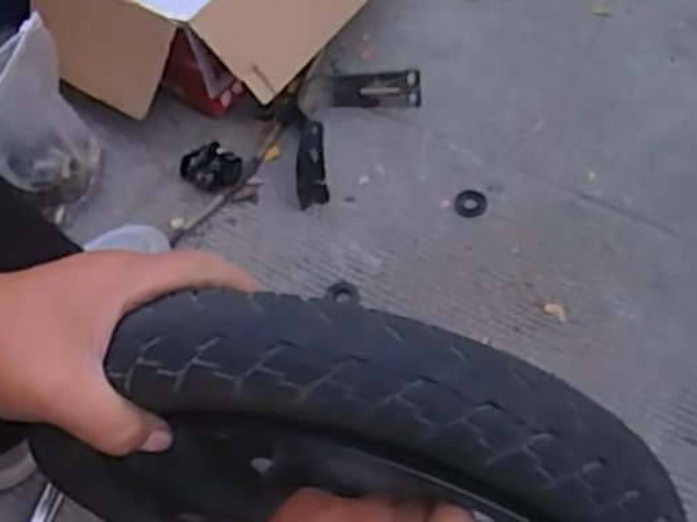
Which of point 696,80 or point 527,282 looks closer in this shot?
point 527,282

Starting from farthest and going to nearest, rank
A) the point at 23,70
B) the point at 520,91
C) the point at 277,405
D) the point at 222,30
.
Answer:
1. the point at 520,91
2. the point at 222,30
3. the point at 23,70
4. the point at 277,405

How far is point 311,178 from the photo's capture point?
78.2 centimetres

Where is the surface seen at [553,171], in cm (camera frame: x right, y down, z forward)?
(20.0, -8.7, 81.7)

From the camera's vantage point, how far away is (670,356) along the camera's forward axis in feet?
2.304

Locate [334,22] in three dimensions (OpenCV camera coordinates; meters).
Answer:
(-0.014, -0.241, 0.853)

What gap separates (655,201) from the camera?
2.585ft

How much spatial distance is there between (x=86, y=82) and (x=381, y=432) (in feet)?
2.105

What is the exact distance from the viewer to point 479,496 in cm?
35.2

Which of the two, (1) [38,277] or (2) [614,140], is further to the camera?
(2) [614,140]

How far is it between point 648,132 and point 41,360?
2.163ft

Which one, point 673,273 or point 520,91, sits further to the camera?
point 520,91

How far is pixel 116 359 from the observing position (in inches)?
14.25

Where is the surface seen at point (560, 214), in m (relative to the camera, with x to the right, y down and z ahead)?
(0.200, -0.044, 0.789)

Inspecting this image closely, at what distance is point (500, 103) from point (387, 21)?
0.174m

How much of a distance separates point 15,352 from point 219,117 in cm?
57.4

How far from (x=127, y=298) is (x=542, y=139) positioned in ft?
1.856

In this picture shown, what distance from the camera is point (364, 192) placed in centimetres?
82.9

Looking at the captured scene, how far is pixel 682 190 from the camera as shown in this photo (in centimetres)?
78.8

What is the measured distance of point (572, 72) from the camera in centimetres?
89.1

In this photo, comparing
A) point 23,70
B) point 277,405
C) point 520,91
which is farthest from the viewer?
point 520,91

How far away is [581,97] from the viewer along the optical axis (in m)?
0.861

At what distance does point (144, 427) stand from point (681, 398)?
1.584 feet
